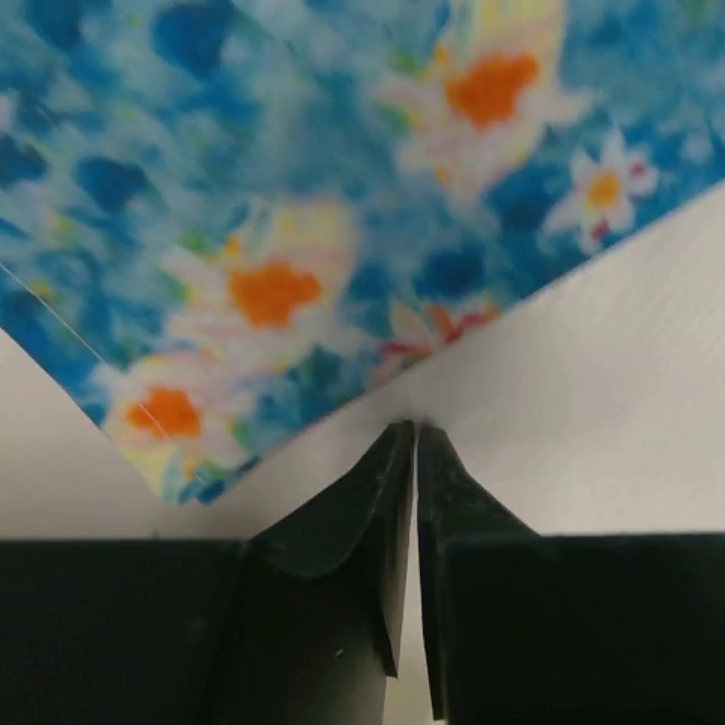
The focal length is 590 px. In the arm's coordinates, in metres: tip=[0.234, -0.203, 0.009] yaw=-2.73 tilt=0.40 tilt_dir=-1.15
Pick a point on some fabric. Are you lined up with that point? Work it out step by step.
Fabric: pixel (230, 210)
Where the gripper would land: (414, 435)
Offset right in the image ~ -0.035 m
Offset up in the image ~ 0.058 m
Image right, in the arm's axes = (cos(yaw), sin(yaw)) = (cos(-2.73), sin(-2.73)) = (-0.916, -0.400)
Image up, in the arm's axes = (-sin(yaw), cos(yaw)) = (0.400, -0.916)
Move = offset right * image right + offset up * image up = -0.035 * (-0.916, -0.400) + 0.058 * (0.400, -0.916) = (0.055, -0.039) m
New position = tip + move = (0.234, -0.203) + (0.055, -0.039) = (0.289, -0.242) m
Distance to move = sqrt(0.055**2 + (-0.039)**2) = 0.067 m
Lined up (within 0.02 m)? 0.067 >= 0.02, so no
